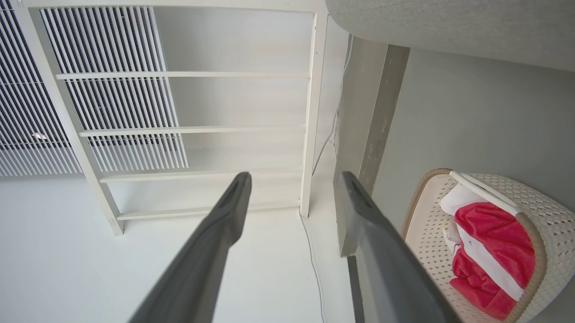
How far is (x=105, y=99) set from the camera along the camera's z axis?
28.71 inches

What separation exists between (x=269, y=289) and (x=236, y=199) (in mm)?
1061

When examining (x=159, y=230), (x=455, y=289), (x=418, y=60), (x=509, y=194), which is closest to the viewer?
(x=509, y=194)

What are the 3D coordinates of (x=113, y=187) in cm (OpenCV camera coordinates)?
(-79.8, 12.5, 98.5)

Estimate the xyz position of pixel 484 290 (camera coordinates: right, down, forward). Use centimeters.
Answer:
(34.8, 23.2, 37.2)

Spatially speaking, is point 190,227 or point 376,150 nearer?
point 376,150

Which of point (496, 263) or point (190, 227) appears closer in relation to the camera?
point (496, 263)

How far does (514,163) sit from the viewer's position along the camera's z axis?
1.208 feet

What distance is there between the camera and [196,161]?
109.4cm

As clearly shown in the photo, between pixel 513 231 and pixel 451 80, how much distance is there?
0.349 meters

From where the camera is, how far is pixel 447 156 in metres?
0.517

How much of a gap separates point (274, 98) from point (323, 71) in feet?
0.830

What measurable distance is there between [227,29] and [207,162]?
1.993ft

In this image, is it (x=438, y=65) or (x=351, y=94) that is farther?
(x=351, y=94)

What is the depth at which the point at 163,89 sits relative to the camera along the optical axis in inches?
29.43

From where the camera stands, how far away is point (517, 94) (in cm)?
35.9

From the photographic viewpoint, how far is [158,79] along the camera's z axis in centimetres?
73.7

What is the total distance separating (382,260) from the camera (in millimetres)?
67

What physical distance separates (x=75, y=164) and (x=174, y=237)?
573mm

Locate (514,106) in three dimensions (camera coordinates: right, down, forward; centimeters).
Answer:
(39.3, -9.3, 36.5)

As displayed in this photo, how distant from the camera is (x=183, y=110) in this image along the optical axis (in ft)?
3.283

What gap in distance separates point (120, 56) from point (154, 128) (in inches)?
9.83

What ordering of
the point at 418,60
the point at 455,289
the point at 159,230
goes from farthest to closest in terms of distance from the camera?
the point at 159,230, the point at 418,60, the point at 455,289
